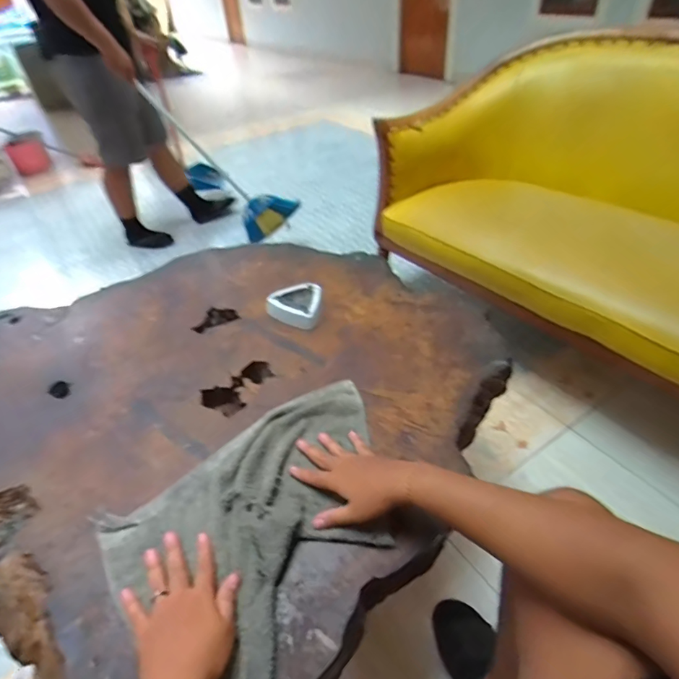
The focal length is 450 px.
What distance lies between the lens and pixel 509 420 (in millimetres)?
1283

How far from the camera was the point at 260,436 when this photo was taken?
26.87 inches

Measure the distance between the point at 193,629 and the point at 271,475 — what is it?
0.686 ft

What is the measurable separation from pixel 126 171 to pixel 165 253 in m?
0.42

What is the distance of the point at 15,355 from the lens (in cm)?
85.8

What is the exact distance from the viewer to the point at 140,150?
212.6 cm

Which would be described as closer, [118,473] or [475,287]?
[118,473]

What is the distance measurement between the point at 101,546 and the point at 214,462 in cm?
17.3

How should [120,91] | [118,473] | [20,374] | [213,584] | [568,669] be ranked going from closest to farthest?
[568,669]
[213,584]
[118,473]
[20,374]
[120,91]

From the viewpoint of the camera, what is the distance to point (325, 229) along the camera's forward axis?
2.37m

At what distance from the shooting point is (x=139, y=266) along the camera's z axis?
2.12 m

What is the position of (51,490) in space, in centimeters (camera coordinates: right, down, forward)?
(-41.6, 21.8, 64.5)

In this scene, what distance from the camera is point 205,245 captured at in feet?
7.71

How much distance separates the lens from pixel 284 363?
819 millimetres

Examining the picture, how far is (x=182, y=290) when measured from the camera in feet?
3.31

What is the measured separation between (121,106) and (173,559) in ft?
6.73

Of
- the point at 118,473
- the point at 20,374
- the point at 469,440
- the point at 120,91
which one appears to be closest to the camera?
the point at 118,473

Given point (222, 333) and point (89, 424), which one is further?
point (222, 333)

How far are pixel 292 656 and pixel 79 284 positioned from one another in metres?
2.00

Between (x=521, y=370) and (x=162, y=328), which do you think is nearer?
(x=162, y=328)

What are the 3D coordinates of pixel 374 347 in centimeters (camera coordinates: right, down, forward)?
(6.7, 1.4, 84.9)

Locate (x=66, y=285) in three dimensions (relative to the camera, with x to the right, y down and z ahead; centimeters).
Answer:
(-124.5, -24.6, 204.1)

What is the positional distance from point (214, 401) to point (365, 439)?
27.1cm
